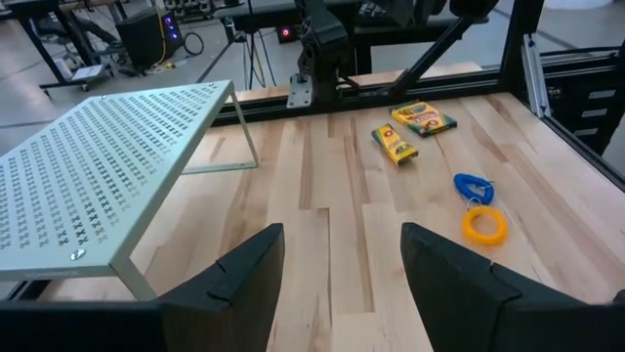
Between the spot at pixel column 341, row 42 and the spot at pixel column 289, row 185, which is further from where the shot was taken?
The spot at pixel column 341, row 42 is more distant.
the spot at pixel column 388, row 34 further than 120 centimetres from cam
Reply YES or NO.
NO
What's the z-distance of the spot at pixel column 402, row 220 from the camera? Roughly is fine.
I'd estimate 40 centimetres.
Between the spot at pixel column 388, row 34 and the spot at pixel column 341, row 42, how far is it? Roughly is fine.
39 centimetres
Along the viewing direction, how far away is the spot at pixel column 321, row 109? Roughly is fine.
65 centimetres or so.
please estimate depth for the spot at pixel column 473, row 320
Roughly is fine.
Roughly 7 centimetres.
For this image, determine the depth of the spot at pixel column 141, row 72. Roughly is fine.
Close to 371 centimetres.
